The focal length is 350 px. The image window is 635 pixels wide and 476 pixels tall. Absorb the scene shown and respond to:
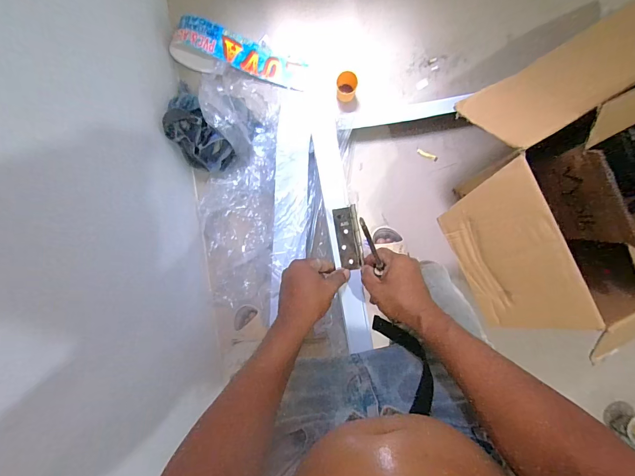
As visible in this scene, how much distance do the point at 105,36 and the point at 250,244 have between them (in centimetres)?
62.1

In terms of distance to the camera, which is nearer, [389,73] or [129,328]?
[129,328]

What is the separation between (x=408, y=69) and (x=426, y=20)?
15.5 centimetres

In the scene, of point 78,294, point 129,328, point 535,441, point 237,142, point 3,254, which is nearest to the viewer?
point 535,441

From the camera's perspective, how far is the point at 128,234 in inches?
27.16

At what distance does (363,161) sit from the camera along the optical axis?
43.18 inches

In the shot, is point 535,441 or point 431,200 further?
point 431,200

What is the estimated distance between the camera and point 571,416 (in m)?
0.30

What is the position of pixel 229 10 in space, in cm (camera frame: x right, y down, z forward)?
(-27.5, -71.1, 107.8)

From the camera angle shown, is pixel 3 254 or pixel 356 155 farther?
pixel 356 155

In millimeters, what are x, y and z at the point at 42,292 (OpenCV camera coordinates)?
(-381, 76, 479)

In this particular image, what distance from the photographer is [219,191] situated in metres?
1.07

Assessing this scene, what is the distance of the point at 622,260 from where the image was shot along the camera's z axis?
741 mm

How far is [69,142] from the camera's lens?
552mm

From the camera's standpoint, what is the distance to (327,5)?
1069 millimetres

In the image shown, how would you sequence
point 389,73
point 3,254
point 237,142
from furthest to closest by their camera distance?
point 389,73, point 237,142, point 3,254

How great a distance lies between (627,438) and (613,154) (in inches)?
33.87

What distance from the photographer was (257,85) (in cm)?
105.2

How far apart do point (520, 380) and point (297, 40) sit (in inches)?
42.17

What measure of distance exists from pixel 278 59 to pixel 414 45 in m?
0.41

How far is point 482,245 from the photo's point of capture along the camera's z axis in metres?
0.75

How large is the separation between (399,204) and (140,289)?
2.536ft

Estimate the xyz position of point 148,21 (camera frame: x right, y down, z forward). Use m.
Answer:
(-0.442, -0.566, 0.904)
